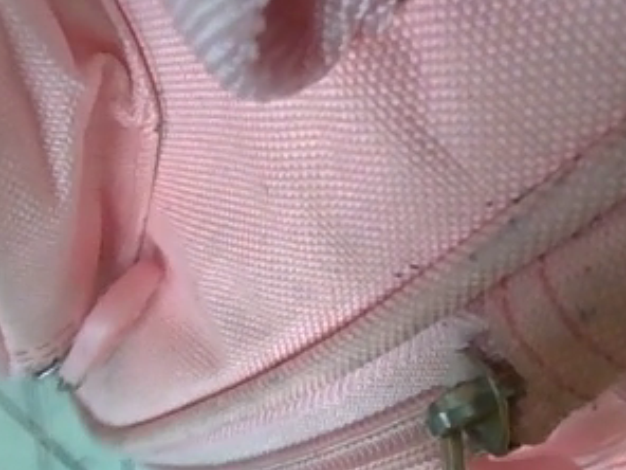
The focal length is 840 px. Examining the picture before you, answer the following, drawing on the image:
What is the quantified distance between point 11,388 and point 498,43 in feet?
1.354

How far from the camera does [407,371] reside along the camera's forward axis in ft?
0.352

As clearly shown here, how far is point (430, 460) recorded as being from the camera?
0.367 feet

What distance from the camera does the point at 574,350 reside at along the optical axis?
0.296ft

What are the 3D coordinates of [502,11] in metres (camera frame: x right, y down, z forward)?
(0.019, -0.022, 0.082)

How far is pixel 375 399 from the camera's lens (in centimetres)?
11.3

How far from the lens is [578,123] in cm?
8.0

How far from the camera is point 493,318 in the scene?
0.312 feet

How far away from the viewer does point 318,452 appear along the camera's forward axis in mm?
125

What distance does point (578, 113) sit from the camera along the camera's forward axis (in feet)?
0.261

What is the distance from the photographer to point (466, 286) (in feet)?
0.314

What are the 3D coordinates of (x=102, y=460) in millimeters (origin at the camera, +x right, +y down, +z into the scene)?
(-87, 95, 370)

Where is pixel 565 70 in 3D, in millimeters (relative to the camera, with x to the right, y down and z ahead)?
(25, -16, 79)
